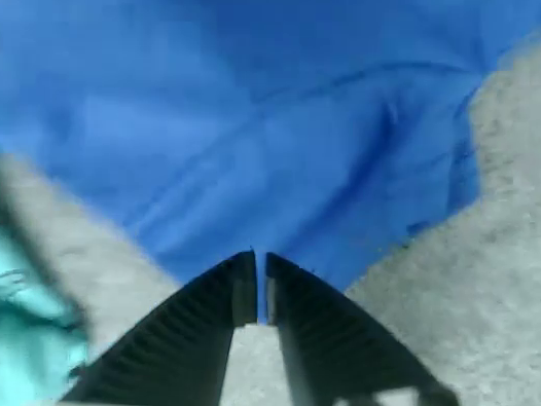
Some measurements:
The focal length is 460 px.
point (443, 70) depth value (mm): 165
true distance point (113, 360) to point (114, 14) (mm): 116
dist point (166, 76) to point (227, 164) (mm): 40
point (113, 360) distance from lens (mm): 90
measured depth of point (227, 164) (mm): 180
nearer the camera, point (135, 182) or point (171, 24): point (171, 24)
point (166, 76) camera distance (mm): 164
